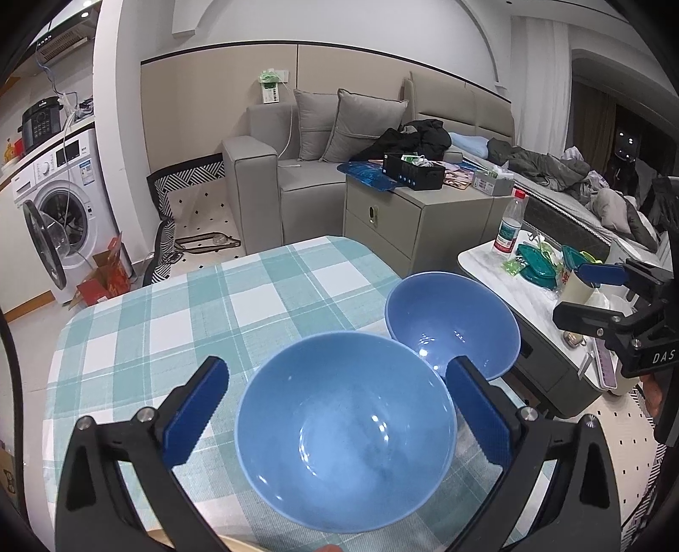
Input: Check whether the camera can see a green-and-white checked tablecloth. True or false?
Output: True
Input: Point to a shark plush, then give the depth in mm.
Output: Not visible
